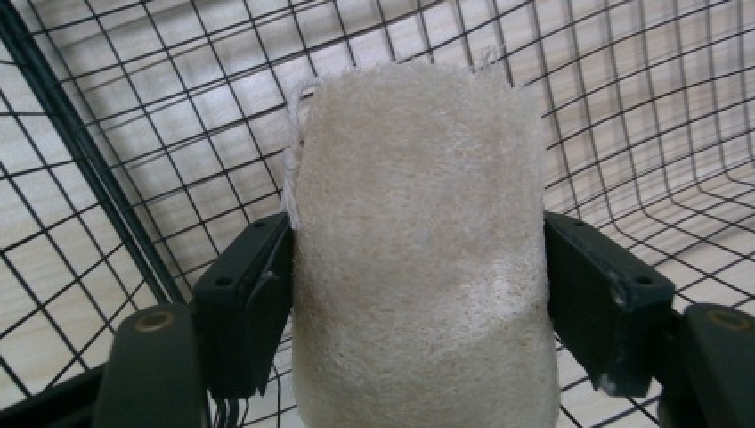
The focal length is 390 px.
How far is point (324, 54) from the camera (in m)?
0.120
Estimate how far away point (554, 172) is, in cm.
14.5
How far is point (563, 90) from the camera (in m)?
0.137
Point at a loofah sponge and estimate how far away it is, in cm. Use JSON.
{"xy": [426, 352], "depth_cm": 7.6}
